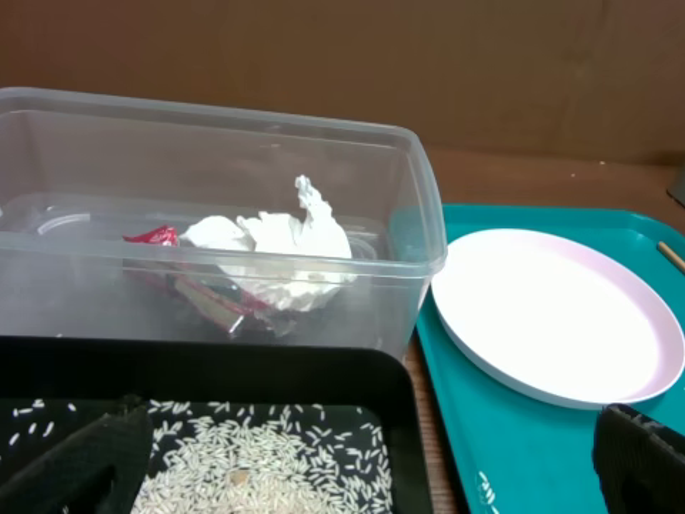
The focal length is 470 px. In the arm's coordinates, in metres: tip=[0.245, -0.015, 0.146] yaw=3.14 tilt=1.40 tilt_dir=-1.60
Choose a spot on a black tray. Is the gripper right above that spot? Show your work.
Black tray: pixel (0, 370)
Where the gripper would land: below the picture
Gap right in the picture ≈ -0.181 m
Gap up in the picture ≈ 0.104 m
Picture right, in the arm's axes = (cos(yaw), sin(yaw)) = (cos(3.14), sin(3.14)) = (-1.000, 0.002)
Picture up, in the arm's axes = (-sin(yaw), cos(yaw)) = (-0.002, -1.000)
Move = gap right * picture right + gap up * picture up = -0.181 * (-1.000, 0.002) + 0.104 * (-0.002, -1.000) = (0.181, -0.104) m
Target = tip + move = (0.245, -0.015) + (0.181, -0.104) = (0.426, -0.119) m
Length of the move = sqrt(0.181^2 + (-0.104)^2) = 0.209 m
Lined up (within 0.02 m)? 0.209 >= 0.02, so no
